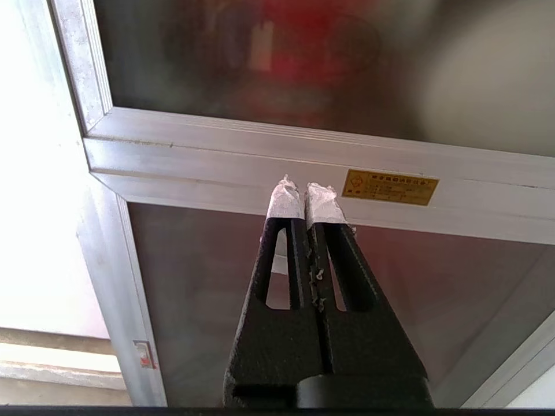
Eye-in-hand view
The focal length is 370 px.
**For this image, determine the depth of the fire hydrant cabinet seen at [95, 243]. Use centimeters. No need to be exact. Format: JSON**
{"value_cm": 45}

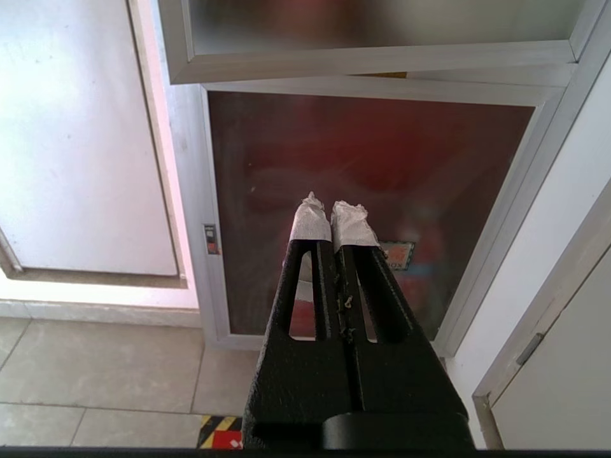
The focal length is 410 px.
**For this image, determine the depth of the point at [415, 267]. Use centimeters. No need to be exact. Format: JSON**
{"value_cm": 93}

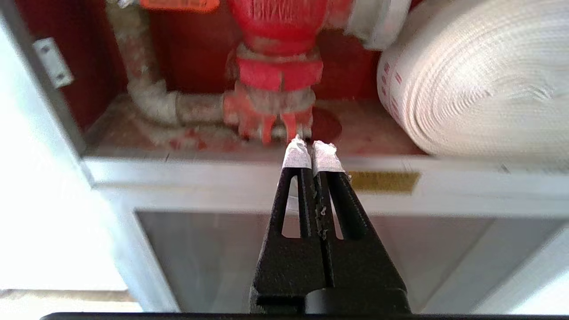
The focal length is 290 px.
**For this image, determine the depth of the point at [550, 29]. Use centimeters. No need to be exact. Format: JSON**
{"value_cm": 25}

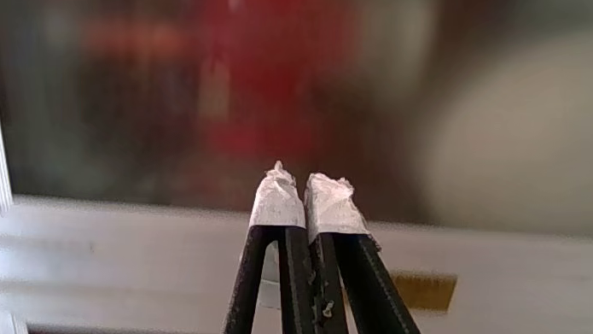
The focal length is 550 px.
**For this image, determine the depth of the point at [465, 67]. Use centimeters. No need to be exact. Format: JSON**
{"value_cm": 36}

